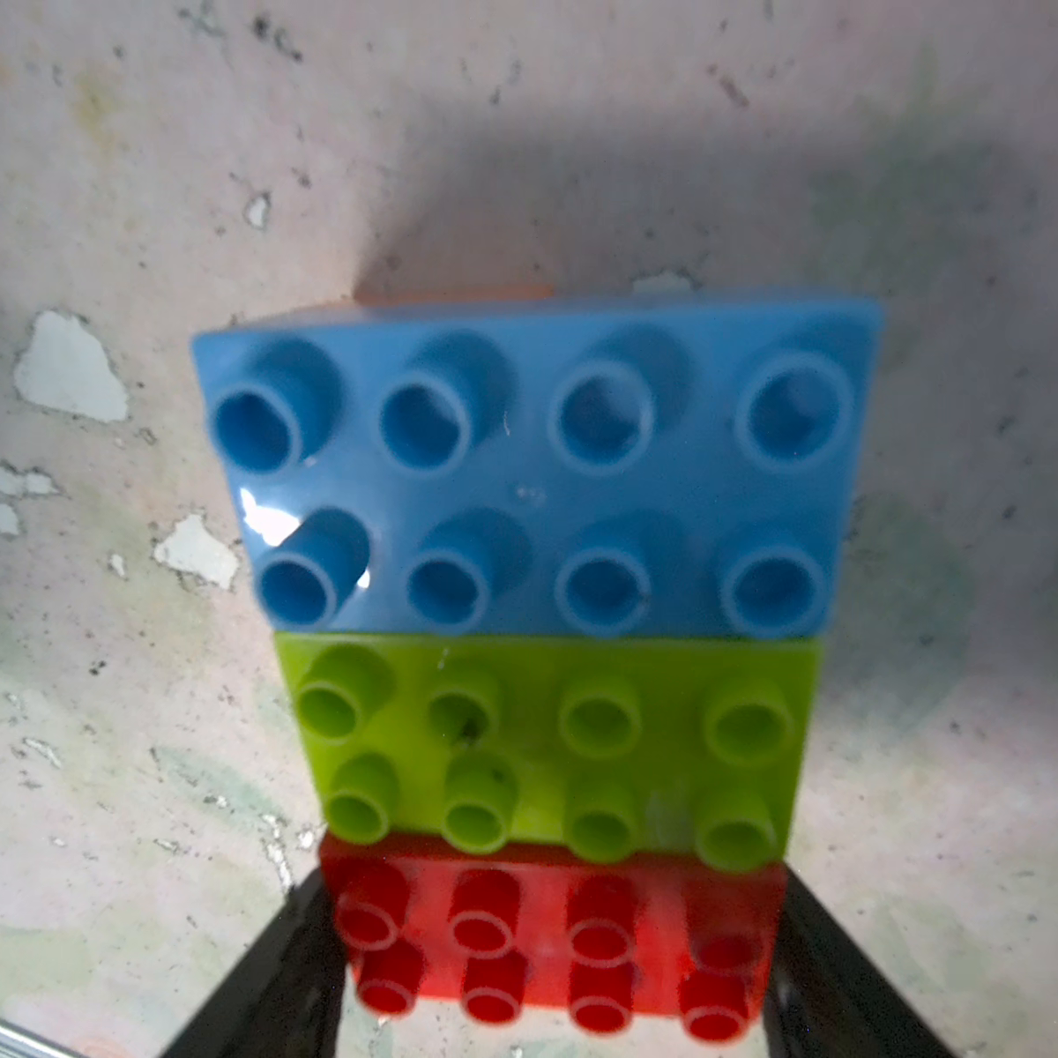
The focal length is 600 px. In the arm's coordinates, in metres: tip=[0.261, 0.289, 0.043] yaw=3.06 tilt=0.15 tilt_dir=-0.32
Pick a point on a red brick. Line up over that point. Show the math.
Red brick: pixel (559, 944)
Going straight down, the gripper lands at: (537, 886)
Offset right in the picture ≈ 0.005 m
Offset up in the picture ≈ 0.003 m
Picture right, in the arm's axes = (cos(yaw), sin(yaw)) = (cos(3.06), sin(3.06)) = (-0.997, 0.082)
Picture up, in the arm's axes = (-sin(yaw), cos(yaw)) = (-0.082, -0.997)
Move = offset right * picture right + offset up * picture up = 0.005 * (-0.997, 0.082) + 0.003 * (-0.082, -0.997) = (-0.005, -0.003) m
Target = tip + move = (0.261, 0.289) + (-0.005, -0.003) = (0.256, 0.286) m
Distance to move = sqrt((-0.005)^2 + (-0.003)^2) = 0.006 m
Lined up before the move (within 0.02 m)? 0.006 < 0.02, so yes
